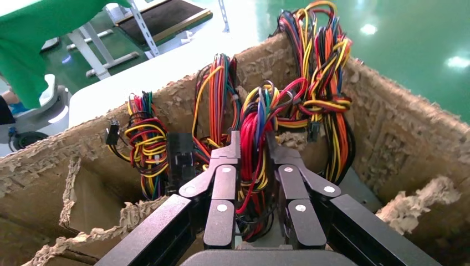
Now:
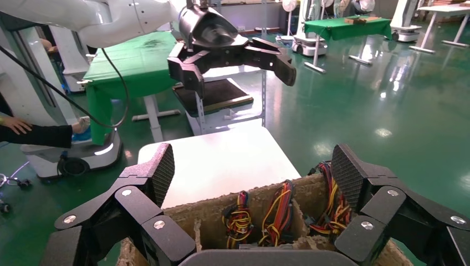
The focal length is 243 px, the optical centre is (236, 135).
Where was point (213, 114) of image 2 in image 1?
[168, 42]
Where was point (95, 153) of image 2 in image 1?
[49, 122]
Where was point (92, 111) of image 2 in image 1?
[2, 67]
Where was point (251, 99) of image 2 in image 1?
[209, 13]
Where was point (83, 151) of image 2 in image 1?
[34, 122]
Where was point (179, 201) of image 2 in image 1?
hidden
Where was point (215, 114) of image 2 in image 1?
[171, 41]
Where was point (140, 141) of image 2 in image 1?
hidden
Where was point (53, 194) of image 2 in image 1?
hidden
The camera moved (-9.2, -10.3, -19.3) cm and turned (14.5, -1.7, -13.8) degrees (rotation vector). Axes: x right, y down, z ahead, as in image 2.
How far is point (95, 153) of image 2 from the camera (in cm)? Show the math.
Same point in image 1: (49, 122)
Lens distortion: small
Without the rotation = (49, 122) rotated by (-14.5, 1.7, 13.8) degrees = (62, 140)
Disparity in x = 62 - 95 = -33 px
Pixels from centre = 62 - 236 = -174 px
Depth = (focal length * move right - pixels from centre * move ahead) / disparity = (243 * (-9.2) - (-174) * (-19.3)) / (-33) = (-2235.6 - 3358.2) / (-33) = -5593.8 / (-33) = 169.5 cm
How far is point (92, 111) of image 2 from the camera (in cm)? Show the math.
Same point in image 1: (2, 67)
Lens distortion: small
Without the rotation = (2, 67) rotated by (-14.5, 1.7, 13.8) degrees = (43, 83)
Disparity in x = 43 - 92 = -49 px
Pixels from centre = 43 - 236 = -193 px
Depth = (focal length * move right - pixels from centre * move ahead) / disparity = (243 * (-9.2) - (-193) * (-19.3)) / (-49) = (-2235.6 - 3724.9) / (-49) = -5960.5 / (-49) = 121.6 cm
